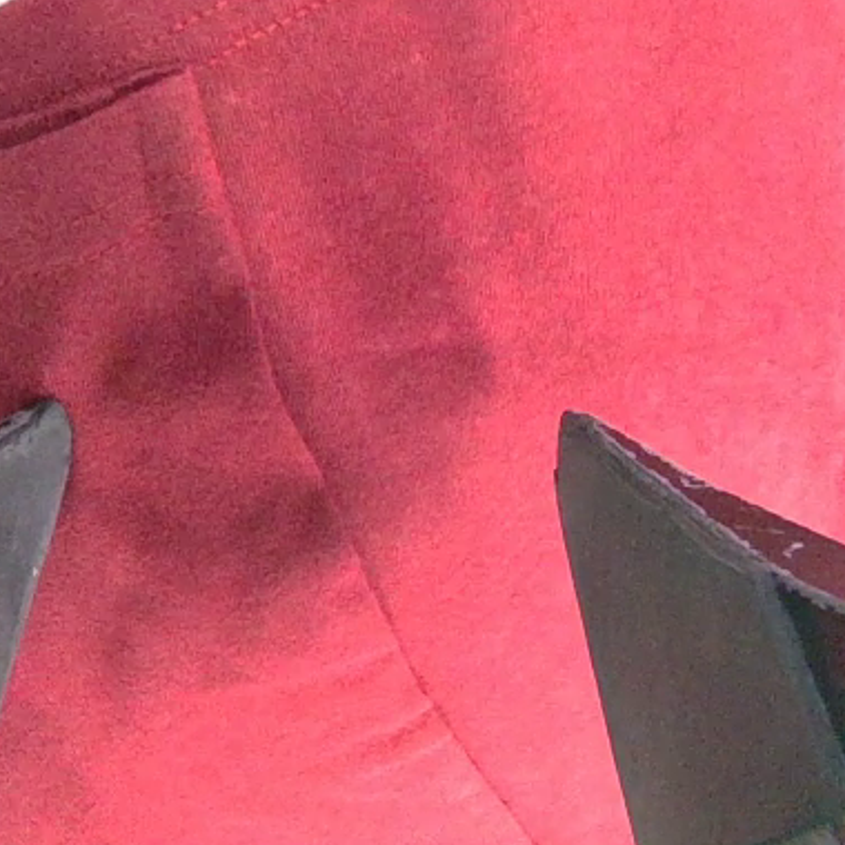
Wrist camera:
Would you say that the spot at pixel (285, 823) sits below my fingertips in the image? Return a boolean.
True.
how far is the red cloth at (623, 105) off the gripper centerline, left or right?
5.7 centimetres right.
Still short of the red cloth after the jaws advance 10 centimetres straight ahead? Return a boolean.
False
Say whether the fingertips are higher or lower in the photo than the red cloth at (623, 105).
Lower.
